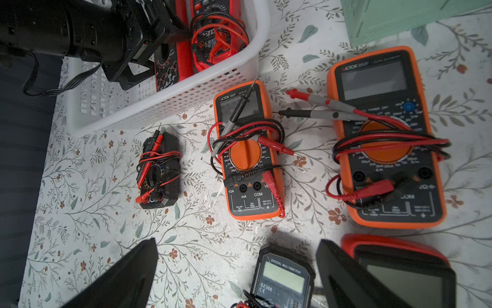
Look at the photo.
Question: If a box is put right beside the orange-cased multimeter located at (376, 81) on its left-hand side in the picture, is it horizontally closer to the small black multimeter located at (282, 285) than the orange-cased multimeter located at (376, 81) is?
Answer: yes

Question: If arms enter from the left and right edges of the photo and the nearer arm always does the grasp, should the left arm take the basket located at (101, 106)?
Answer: yes

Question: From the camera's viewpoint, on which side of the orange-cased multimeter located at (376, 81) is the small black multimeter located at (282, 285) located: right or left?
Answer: left

